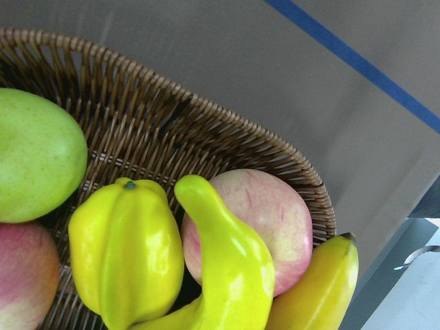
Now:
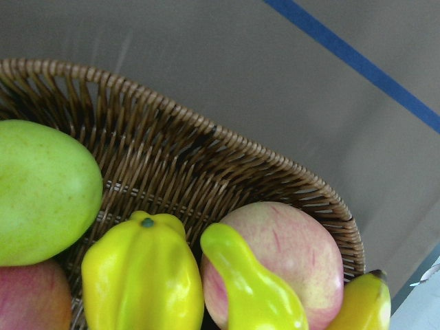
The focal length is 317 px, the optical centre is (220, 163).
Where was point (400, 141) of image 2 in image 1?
[370, 116]
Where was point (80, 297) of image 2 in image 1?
[68, 264]
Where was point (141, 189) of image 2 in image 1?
[125, 159]
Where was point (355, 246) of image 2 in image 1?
[326, 210]
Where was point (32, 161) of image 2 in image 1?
[20, 122]
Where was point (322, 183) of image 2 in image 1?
[293, 149]
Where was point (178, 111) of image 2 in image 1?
[156, 79]
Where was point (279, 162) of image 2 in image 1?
[252, 129]
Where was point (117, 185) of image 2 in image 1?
[102, 156]
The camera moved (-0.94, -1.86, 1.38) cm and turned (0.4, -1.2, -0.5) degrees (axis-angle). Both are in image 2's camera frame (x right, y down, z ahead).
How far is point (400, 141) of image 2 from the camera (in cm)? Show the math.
In image 1: (370, 116)
Lens distortion: small
With the camera's turn undone = (370, 116) rotated by (-0.4, 1.2, 0.5) degrees = (378, 119)
Parallax in x = 378 − 400 = -22 px
Pixels from centre = 378 − 220 = 158 px
Depth = (focal length × move right − pixels from centre × move ahead) ÷ parallax = (317 × (-0.94) − 158 × 1.38) ÷ (-22) = (-297.98 − 218.04) ÷ (-22) = -516.02 ÷ (-22) = 23.5 cm
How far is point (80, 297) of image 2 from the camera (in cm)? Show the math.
In image 1: (68, 264)
Lens distortion: small
With the camera's turn undone = (68, 264) rotated by (-0.4, 1.2, 0.5) degrees = (75, 264)
Parallax in y = 264 − 297 = -33 px
Pixels from centre = 264 − 163 = 101 px
Depth = (focal length × move down − pixels from centre × move ahead) ÷ parallax = (317 × (-1.86) − 101 × 1.38) ÷ (-33) = (-589.62 − 139.38) ÷ (-33) = -729 ÷ (-33) = 22.1 cm
